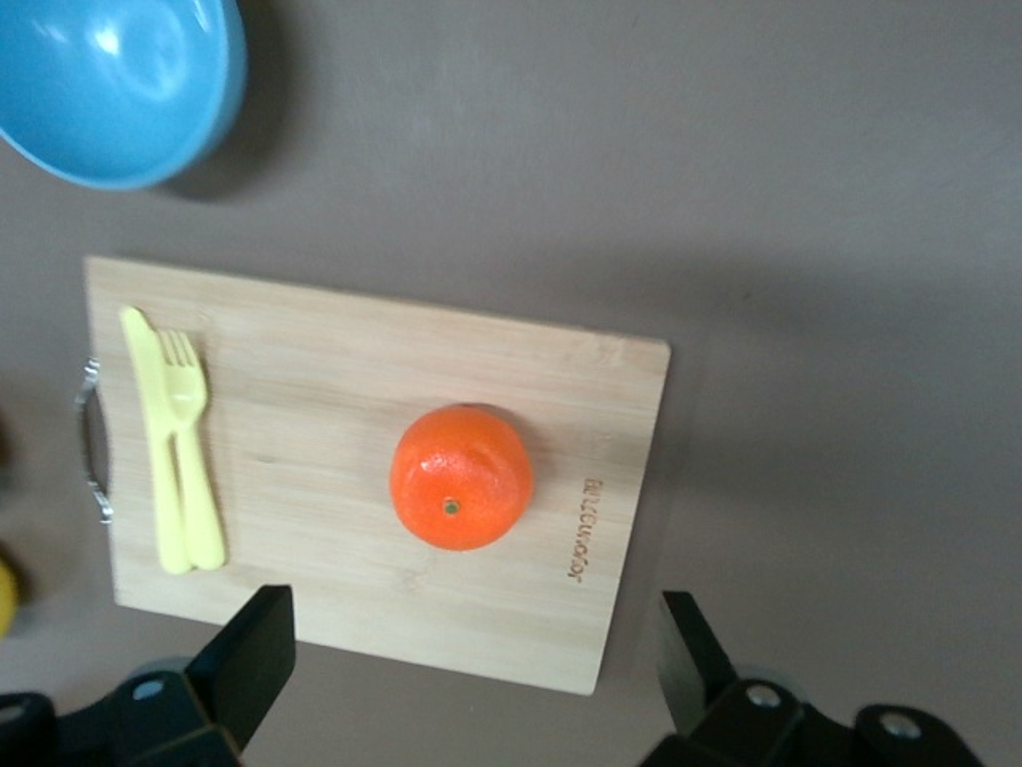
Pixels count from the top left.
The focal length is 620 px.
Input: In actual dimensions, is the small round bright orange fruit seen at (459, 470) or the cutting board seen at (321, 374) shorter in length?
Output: small round bright orange fruit
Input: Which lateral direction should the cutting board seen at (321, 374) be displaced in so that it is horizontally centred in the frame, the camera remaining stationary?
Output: right
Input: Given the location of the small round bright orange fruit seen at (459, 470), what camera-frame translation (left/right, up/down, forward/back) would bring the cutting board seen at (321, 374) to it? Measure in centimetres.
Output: 8.3 to the right; 4.9 down; 4.7 back
